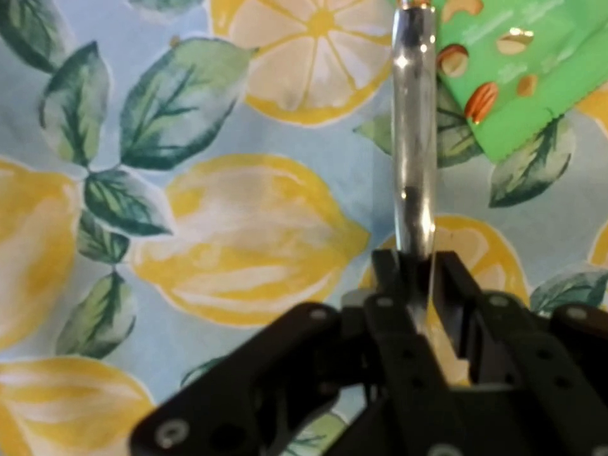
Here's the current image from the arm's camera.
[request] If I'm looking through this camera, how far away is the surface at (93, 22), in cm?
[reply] 17.2 cm
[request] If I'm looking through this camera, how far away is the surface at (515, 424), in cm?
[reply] 8.4 cm
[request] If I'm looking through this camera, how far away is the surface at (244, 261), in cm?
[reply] 18.1 cm
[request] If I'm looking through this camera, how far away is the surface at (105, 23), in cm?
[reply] 17.2 cm
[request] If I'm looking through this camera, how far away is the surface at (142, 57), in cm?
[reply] 17.3 cm
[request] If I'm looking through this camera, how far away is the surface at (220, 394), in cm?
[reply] 9.3 cm
